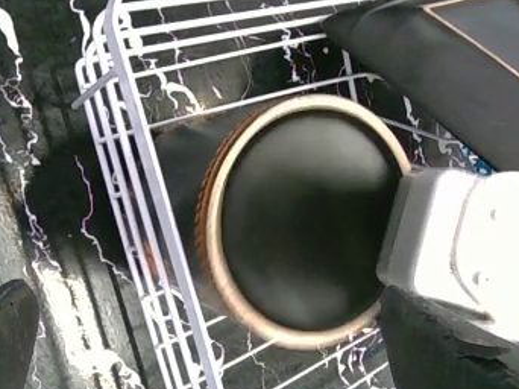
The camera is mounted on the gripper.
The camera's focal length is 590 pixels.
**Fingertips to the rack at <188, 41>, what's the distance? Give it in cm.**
25.5

